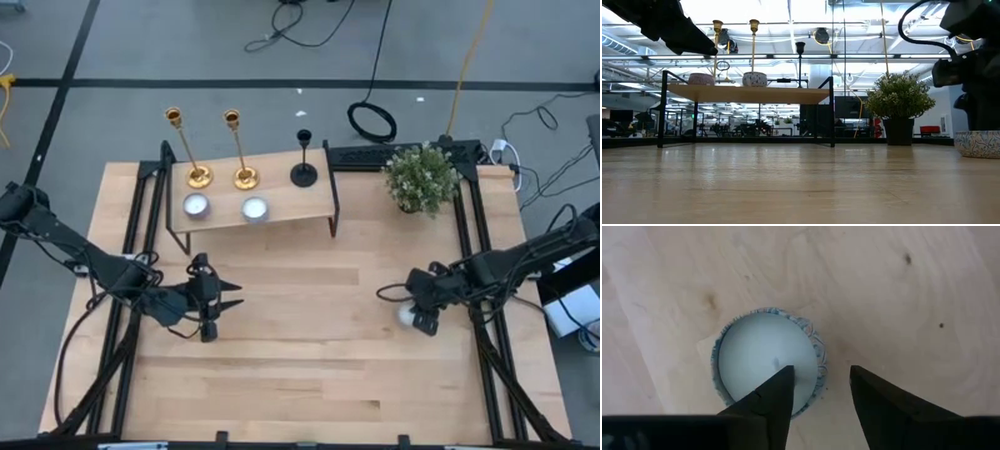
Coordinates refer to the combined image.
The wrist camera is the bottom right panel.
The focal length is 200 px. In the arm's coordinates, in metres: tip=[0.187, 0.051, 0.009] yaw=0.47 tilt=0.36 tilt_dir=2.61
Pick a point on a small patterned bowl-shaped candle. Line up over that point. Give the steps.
Small patterned bowl-shaped candle: pixel (767, 359)
Where the gripper would land: (821, 373)
Error right in the image ≈ -0.026 m
Error up in the image ≈ 0.008 m
Image right, in the arm's axes = (cos(yaw), sin(yaw)) = (cos(0.47), sin(0.47)) = (0.892, 0.453)
Image up, in the arm's axes = (-sin(yaw), cos(yaw)) = (-0.453, 0.892)
Move = error right · image right + error up · image up = -0.026 · (0.892, 0.453) + 0.008 · (-0.453, 0.892) = (-0.027, -0.005) m
Goal = tip + move = (0.187, 0.051) + (-0.027, -0.005) = (0.160, 0.046) m
Length of the move = √((-0.027)² + (-0.005)²) = 0.027 m
Lined up before the move (within 0.02 m)? 0.027 ≥ 0.02, so no
